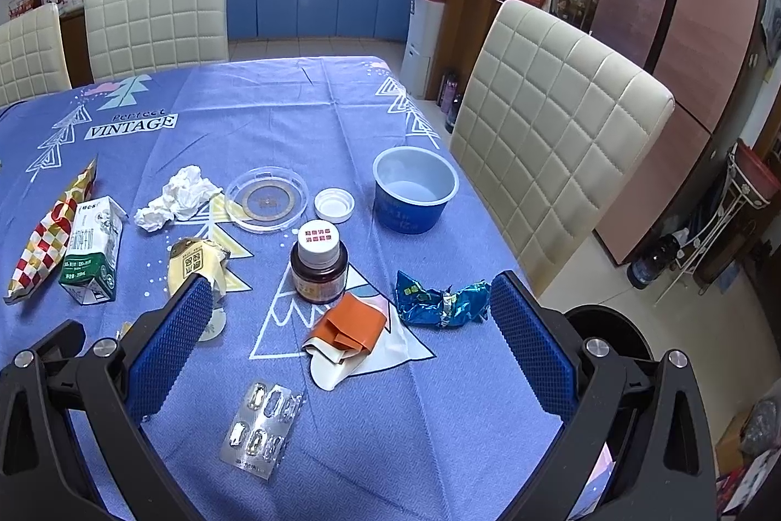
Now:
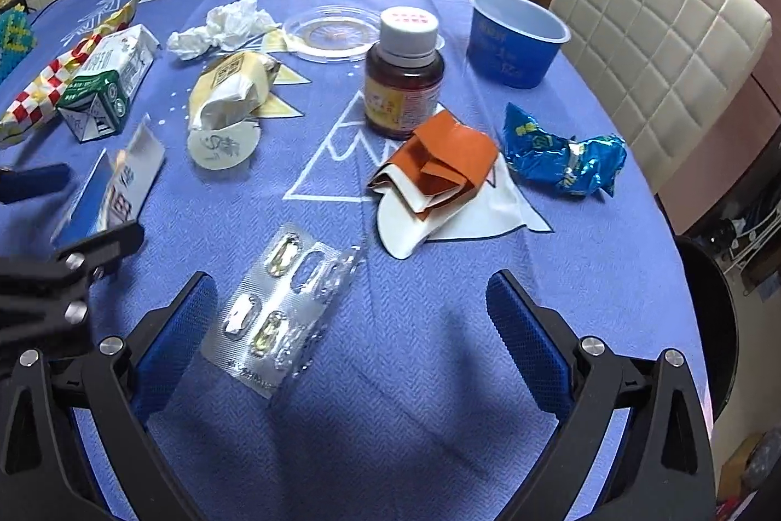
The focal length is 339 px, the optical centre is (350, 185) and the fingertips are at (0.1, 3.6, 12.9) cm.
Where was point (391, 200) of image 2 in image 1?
[317, 357]
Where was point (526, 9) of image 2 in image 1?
[423, 158]
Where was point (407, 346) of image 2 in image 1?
[338, 442]
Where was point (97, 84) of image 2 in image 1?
[92, 269]
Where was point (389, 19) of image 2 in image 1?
[304, 239]
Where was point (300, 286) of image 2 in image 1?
[270, 414]
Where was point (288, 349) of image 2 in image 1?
[269, 450]
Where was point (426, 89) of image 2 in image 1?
[335, 279]
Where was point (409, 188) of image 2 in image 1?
[328, 349]
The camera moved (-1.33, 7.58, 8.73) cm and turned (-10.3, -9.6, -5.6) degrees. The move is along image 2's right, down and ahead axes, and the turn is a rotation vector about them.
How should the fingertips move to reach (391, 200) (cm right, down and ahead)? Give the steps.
Same point in image 1: (317, 357)
Lens distortion: too large to triangulate
Depth ≈ 15.6 cm
Right of the camera = (x - centre x) * depth / focal length = (391 - 350) * 15.6 / 339 = 1.9 cm
Down from the camera = (y - centre y) * depth / focal length = (200 - 185) * 15.6 / 339 = 0.7 cm
From the fingertips = (right, down, depth) - fingertips = (1.9, 0.7, 15.6) - (0.1, 3.6, 12.9) = (1.8, -2.9, 2.7) cm
If I closed now, would that point be between the fingertips? no
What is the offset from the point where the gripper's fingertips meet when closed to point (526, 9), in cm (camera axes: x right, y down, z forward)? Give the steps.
Same point in image 1: (423, 158)
Lens distortion: too large to triangulate
Depth ≈ 23.9 cm
Right of the camera ≈ 15.6 cm
Down from the camera ≈ -15.5 cm
From the fingertips = (right, down, depth) - fingertips = (15.6, -15.5, 23.9) - (0.1, 3.6, 12.9) = (15.5, -19.1, 11.0) cm
If I closed now, would that point be between the fingertips? no
